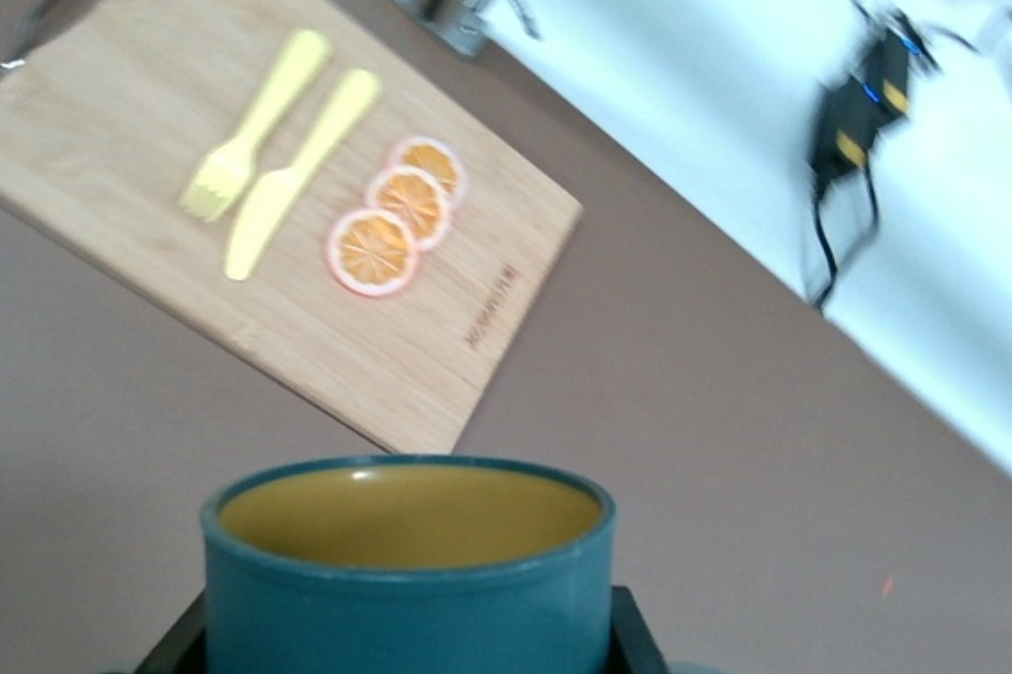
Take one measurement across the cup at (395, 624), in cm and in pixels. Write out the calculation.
Physical span ≈ 6.9 cm
Opposite edges: (206, 624), (609, 624)
Span in the image = 609 − 206 = 403 px
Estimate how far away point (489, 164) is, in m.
0.490
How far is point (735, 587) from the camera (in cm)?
52.5
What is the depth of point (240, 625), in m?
0.105
